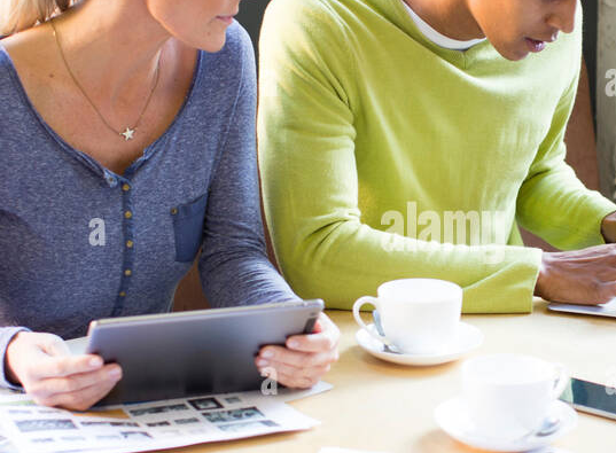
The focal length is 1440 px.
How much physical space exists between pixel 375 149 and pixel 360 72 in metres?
0.13

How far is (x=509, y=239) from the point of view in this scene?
8.27 ft

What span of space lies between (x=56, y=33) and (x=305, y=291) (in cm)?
51

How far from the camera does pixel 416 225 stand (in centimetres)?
236

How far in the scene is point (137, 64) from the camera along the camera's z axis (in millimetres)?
2080

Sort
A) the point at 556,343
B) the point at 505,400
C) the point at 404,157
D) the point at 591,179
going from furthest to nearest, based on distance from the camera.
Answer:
the point at 591,179 → the point at 404,157 → the point at 556,343 → the point at 505,400

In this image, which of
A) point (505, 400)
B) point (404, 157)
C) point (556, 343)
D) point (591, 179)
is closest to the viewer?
point (505, 400)

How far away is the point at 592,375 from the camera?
182cm

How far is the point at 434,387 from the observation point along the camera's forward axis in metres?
1.79

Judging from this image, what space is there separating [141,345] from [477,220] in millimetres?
897

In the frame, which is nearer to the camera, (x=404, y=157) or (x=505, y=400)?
(x=505, y=400)

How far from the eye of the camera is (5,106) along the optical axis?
1981 mm

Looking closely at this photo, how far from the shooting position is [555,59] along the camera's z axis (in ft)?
8.08

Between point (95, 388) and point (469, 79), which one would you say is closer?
point (95, 388)

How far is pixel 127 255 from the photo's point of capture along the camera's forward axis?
209 centimetres

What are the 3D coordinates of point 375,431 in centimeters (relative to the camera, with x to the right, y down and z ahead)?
(8, 24, 166)

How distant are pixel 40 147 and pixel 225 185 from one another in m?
0.30

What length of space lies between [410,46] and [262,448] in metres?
0.87

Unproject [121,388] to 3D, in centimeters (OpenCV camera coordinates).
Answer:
(-22, 19, 172)

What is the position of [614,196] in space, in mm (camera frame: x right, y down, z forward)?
(725, -72, 3381)

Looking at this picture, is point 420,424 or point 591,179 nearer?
point 420,424

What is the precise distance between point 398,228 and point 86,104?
22.0 inches

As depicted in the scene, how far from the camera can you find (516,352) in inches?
74.8
